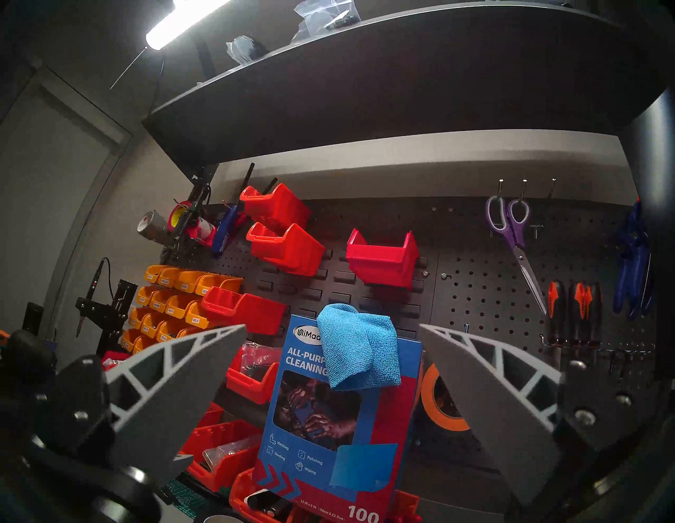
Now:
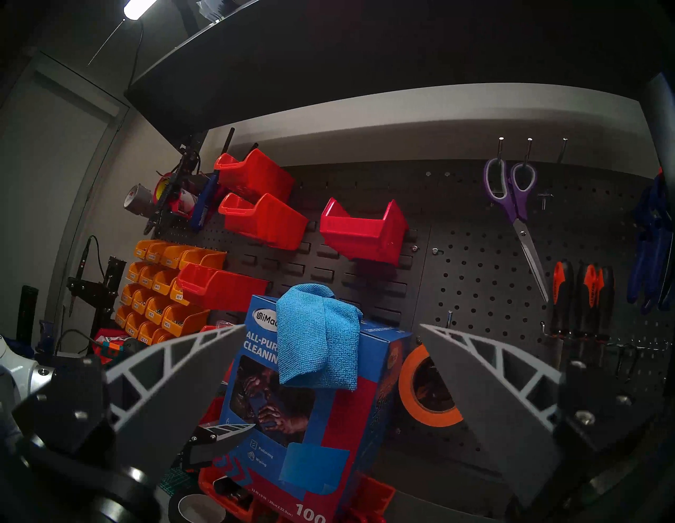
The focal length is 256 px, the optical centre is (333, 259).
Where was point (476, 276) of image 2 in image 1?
[481, 297]
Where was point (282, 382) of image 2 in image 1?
[332, 386]
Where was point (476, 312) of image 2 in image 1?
[483, 329]
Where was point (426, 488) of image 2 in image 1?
[447, 493]
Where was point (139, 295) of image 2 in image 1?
[149, 319]
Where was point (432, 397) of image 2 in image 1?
[449, 406]
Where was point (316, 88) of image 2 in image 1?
[331, 131]
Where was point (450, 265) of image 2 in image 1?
[458, 288]
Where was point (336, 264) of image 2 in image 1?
[352, 288]
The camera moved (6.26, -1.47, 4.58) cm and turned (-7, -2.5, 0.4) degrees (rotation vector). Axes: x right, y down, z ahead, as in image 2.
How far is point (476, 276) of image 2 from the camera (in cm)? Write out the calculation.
Match in image 1: (481, 297)
Lens distortion: too large to triangulate
Estimated depth ≈ 39.6 cm
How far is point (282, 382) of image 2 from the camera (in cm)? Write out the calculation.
Match in image 1: (332, 386)
Lens distortion: small
With the camera's turn undone = (332, 386) rotated by (7, 2.5, -0.4) degrees = (344, 349)
Disparity in x = 344 - 282 = 62 px
Pixels from centre = 344 - 333 = 11 px
Depth = (focal length × move right - pixels from centre × move ahead) / disparity = (256 × 6.26 - 11 × 4.58) / 62 = (1602.56 - 50.38) / 62 = 1552.18 / 62 = 25.0 cm
